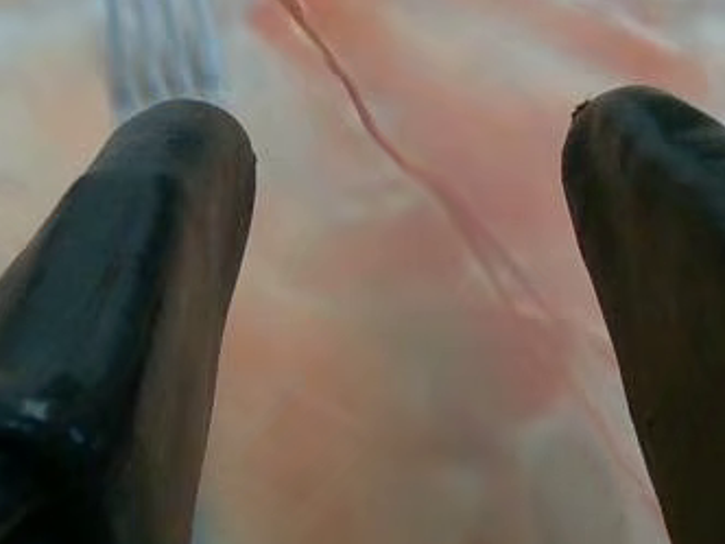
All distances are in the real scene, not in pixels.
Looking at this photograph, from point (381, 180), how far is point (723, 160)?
94mm

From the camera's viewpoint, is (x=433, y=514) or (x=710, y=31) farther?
(x=710, y=31)

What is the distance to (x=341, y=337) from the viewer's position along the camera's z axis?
14.3cm

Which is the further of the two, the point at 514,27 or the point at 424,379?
the point at 514,27

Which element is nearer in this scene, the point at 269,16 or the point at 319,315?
the point at 319,315

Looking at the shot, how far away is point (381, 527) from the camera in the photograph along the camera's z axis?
0.12 metres

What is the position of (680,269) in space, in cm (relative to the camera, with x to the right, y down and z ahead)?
(2.6, 0.0, 7.2)

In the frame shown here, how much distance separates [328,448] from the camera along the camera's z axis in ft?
0.43

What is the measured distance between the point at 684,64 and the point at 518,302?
6.8cm

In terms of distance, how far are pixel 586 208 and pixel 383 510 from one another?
0.05 m

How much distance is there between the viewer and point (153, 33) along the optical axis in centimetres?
20.0

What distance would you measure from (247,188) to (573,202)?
0.138 ft

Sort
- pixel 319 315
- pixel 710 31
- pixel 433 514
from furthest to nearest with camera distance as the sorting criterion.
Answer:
pixel 710 31 → pixel 319 315 → pixel 433 514

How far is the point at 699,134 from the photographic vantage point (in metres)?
0.08

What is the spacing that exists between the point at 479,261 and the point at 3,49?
0.13 m

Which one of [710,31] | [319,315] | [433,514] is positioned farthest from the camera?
[710,31]

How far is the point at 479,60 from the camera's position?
181 mm

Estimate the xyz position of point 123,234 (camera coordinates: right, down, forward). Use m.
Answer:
(-0.018, -0.003, 0.066)

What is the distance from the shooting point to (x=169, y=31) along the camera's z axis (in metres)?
0.20

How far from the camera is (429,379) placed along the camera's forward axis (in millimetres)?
137

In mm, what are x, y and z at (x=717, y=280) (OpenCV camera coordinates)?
(27, 1, 66)

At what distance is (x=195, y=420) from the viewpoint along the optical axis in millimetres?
79

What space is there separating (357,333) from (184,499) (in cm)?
7.1
